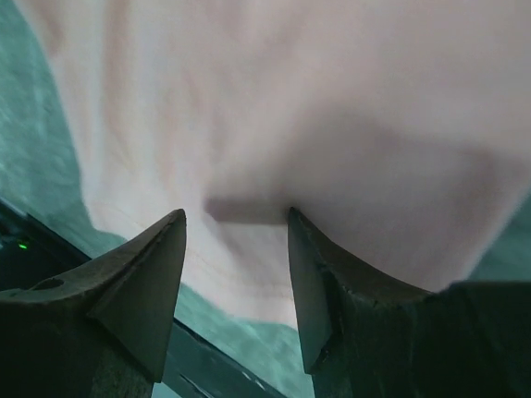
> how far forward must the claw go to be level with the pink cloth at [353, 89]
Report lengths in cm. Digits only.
0.9
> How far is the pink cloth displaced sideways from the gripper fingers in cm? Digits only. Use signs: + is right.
3.7
